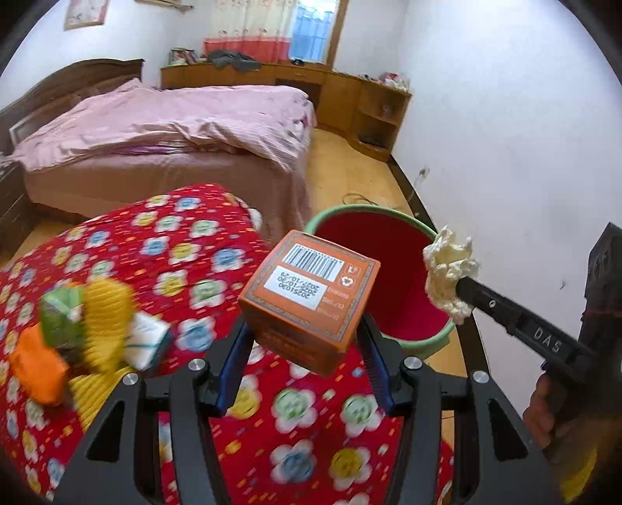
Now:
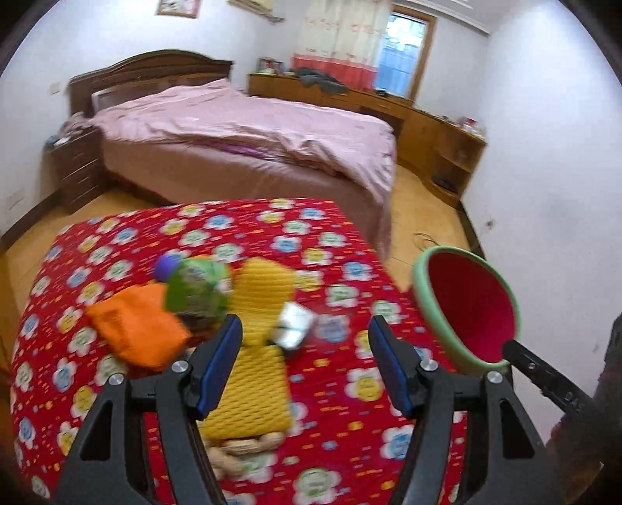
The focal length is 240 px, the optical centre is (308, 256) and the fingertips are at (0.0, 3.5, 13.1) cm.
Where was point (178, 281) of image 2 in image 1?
[43, 317]
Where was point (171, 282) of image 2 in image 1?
[41, 319]
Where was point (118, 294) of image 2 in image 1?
[19, 339]
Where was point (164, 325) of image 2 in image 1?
[48, 362]
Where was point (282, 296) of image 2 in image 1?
[117, 314]
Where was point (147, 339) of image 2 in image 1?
[41, 378]
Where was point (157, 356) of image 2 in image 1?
[51, 391]
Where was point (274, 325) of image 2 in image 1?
[123, 345]
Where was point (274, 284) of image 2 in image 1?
[110, 303]
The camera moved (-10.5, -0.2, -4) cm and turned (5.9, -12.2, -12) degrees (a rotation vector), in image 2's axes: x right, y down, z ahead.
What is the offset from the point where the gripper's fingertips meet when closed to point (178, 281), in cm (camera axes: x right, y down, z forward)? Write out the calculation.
Same point in image 1: (43, 317)
Lens distortion: too large to triangulate
Estimated depth ≈ 19.5 cm
Right of the camera ≈ -11.8 cm
Down from the camera ≈ 2.2 cm
Offset = (right, down, depth) - fingertips = (-11.8, 2.2, 19.5) - (0.0, 3.5, 13.1) = (-11.8, -1.3, 6.4) cm
Would the fingertips close on that exact spot? no
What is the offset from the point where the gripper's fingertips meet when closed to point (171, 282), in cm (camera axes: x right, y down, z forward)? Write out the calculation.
Same point in image 1: (41, 319)
Lens distortion: too large to triangulate
Estimated depth ≈ 19.4 cm
Right of the camera ≈ -12.6 cm
Down from the camera ≈ 2.4 cm
Offset = (right, down, depth) - fingertips = (-12.6, 2.4, 19.4) - (0.0, 3.5, 13.1) = (-12.6, -1.1, 6.3) cm
Would the fingertips close on that exact spot? no
